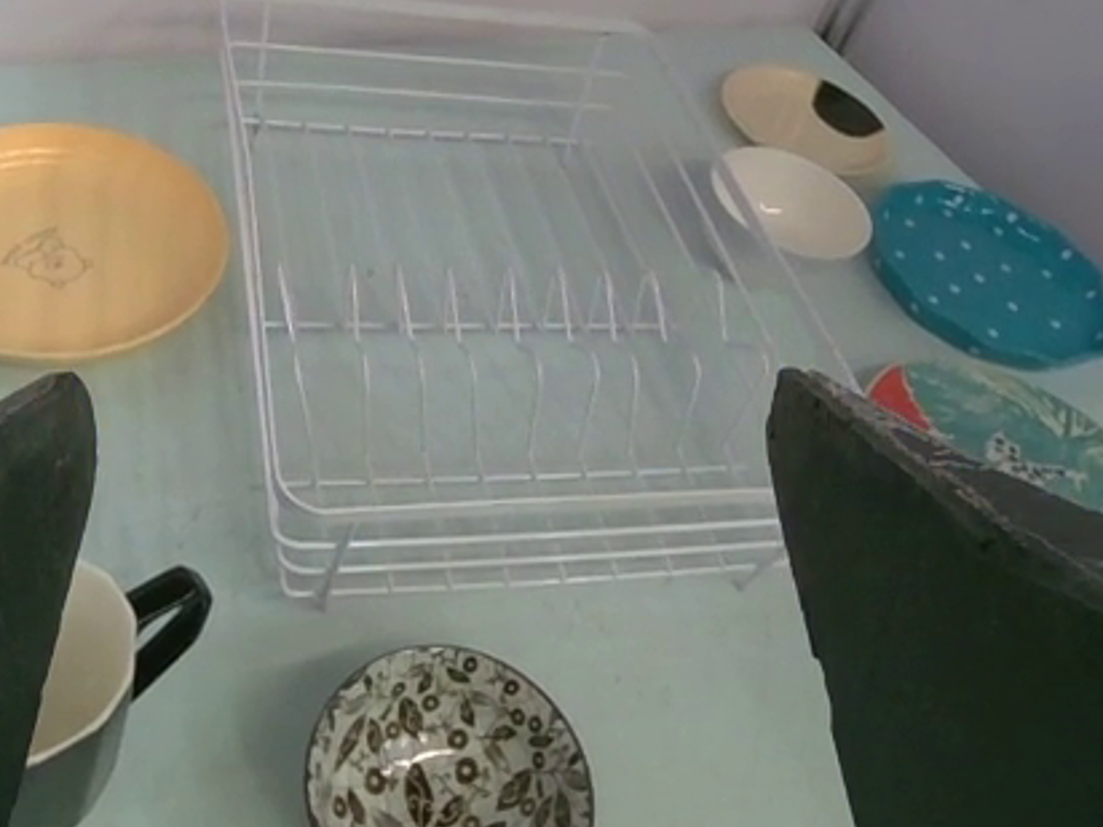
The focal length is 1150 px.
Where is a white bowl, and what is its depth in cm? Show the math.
Pixel: (809, 210)
Endpoints: (720, 162), (866, 245)
Apparent size = sqrt((866 - 720)^2 + (245 - 162)^2) = 168 px
Actual size: about 12.3 cm
Distance = focal length * actual size / apparent size = 1150 * 12.3 / 168 = 84.2 cm
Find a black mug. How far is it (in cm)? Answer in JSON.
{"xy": [108, 667], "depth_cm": 40.2}
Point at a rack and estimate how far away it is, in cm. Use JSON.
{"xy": [526, 317], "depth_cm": 74.4}
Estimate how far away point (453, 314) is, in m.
0.728
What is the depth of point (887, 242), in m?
0.879
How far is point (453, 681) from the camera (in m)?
0.499
